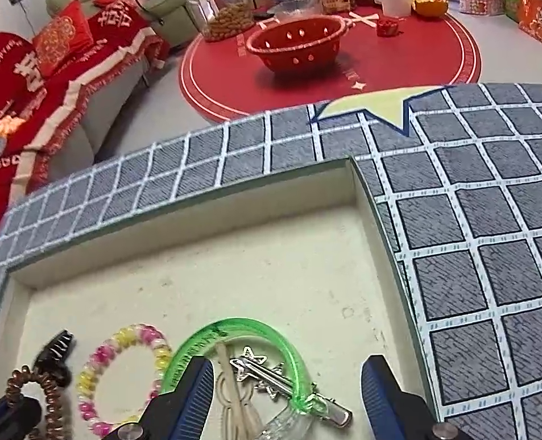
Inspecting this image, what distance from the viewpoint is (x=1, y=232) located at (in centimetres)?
35.9

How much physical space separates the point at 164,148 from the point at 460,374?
12.11 inches

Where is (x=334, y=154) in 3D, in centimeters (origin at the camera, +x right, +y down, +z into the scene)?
(4.6, -4.9, 25.0)

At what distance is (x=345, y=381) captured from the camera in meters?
0.14

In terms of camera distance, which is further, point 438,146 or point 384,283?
point 438,146

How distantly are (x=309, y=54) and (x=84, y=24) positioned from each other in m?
1.74

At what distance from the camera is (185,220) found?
214 millimetres

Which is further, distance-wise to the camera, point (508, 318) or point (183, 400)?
point (508, 318)

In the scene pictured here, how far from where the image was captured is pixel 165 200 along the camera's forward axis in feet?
0.90

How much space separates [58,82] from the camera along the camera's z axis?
127.2cm

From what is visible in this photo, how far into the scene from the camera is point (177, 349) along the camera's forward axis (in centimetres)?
17.9

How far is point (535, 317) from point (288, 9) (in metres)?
0.99

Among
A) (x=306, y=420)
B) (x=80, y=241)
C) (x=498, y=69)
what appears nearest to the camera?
(x=306, y=420)

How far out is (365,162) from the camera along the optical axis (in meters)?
0.23

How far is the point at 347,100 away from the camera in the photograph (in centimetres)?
29.3

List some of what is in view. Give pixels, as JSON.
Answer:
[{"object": "green bangle", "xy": [239, 401]}]

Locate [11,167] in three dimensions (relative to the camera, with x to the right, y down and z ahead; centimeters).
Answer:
(-80.4, -19.9, 86.7)

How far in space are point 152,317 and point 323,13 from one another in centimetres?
88.7
